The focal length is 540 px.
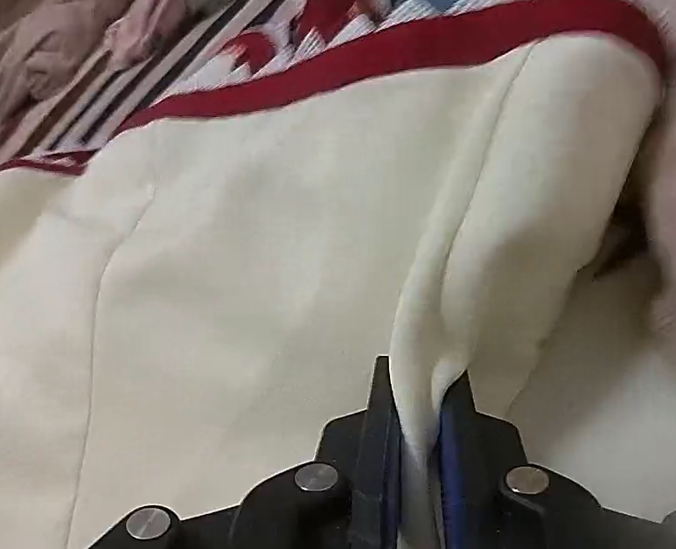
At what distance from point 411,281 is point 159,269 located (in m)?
0.08

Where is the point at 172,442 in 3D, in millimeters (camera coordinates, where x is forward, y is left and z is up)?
(137, 46, -46)

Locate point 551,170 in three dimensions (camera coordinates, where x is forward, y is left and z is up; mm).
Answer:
(110, -46, 23)

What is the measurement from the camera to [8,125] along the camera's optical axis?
2.141 ft

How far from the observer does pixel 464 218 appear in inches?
4.51

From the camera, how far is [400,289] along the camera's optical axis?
0.12 metres

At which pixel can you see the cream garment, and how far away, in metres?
(267, 255), 0.146 metres

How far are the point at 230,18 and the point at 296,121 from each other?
394 millimetres

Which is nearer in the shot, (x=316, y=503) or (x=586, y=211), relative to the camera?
(x=316, y=503)

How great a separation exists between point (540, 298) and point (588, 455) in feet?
0.14

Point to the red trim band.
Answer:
[424,54]

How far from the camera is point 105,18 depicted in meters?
0.69

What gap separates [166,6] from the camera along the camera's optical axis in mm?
507

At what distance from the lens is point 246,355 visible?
0.14 m

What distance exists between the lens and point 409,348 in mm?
107

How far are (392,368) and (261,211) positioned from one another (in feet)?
0.22

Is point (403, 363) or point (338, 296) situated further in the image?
point (338, 296)

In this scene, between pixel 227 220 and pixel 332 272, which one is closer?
pixel 332 272

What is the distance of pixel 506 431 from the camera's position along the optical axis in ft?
0.28
